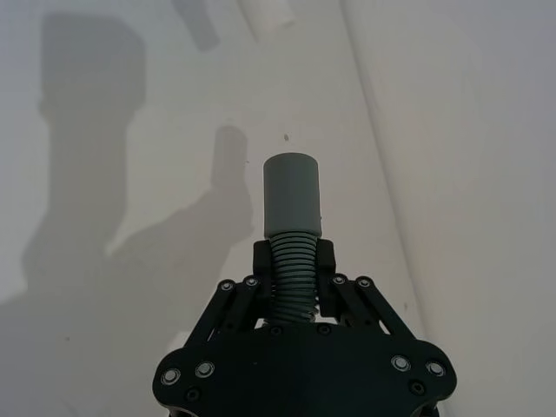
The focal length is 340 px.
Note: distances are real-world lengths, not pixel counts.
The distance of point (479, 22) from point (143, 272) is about 390 mm.
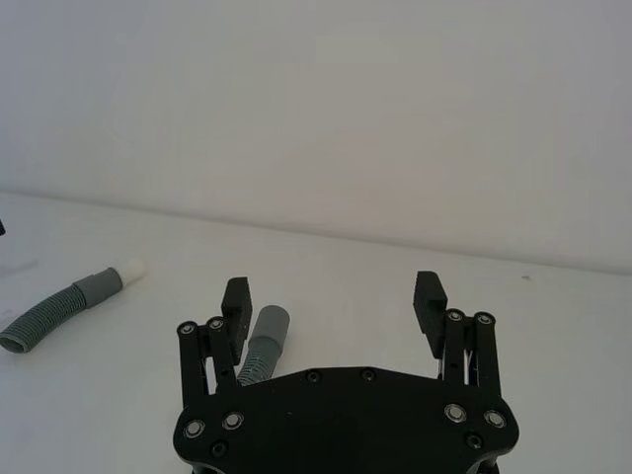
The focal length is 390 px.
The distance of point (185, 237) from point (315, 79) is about 255 mm.
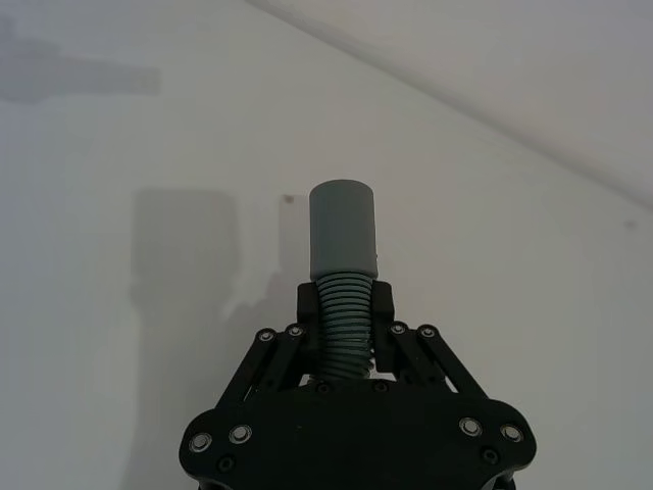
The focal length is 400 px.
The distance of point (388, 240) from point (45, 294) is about 183 mm.
